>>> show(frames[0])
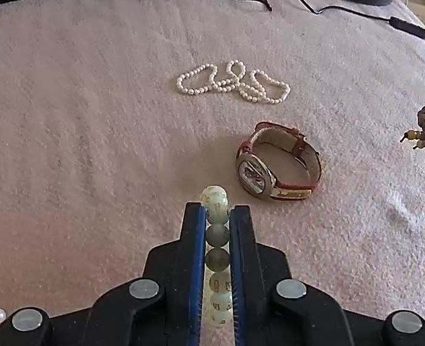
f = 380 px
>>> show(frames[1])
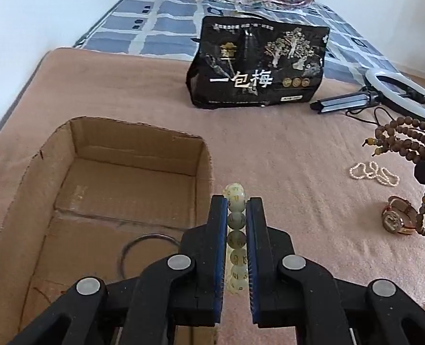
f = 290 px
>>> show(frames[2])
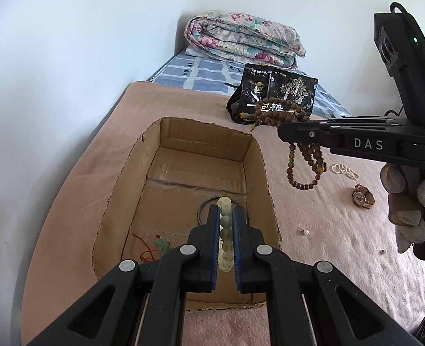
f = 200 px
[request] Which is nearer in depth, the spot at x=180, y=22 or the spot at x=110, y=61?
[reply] The spot at x=110, y=61.
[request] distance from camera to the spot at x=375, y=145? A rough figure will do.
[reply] About 8 cm.
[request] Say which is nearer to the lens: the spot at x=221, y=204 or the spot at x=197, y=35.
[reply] The spot at x=221, y=204.
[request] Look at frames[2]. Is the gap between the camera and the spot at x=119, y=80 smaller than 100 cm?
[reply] Yes.
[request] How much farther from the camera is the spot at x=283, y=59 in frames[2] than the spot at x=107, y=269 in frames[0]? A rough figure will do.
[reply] 81 cm.
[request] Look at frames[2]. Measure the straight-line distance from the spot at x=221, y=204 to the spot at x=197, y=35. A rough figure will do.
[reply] About 109 cm.
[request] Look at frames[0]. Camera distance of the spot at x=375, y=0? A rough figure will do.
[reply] About 48 cm.
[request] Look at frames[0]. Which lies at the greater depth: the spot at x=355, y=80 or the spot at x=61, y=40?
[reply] The spot at x=355, y=80.
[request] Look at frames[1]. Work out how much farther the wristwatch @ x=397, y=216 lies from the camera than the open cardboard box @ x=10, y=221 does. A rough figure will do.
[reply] About 12 cm.
